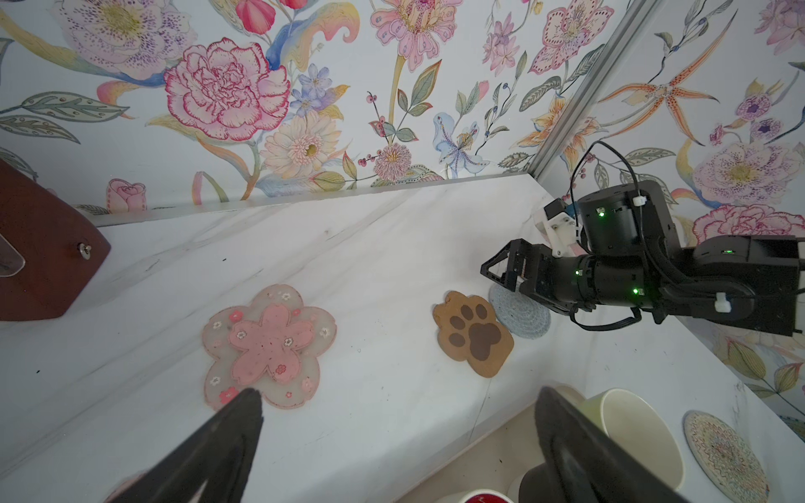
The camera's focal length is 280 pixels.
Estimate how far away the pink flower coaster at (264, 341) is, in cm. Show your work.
True size ≈ 13.9 cm
Opposite edges: (268, 287), (270, 403)
Apparent size = √((270 - 268)² + (403 - 287)²) = 116 px
Distance from the camera = focal length · true size / apparent size = 280 · 13.9 / 116 = 33.6 cm
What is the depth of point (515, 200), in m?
0.686
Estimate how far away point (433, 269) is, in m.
0.488
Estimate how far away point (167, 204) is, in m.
0.462
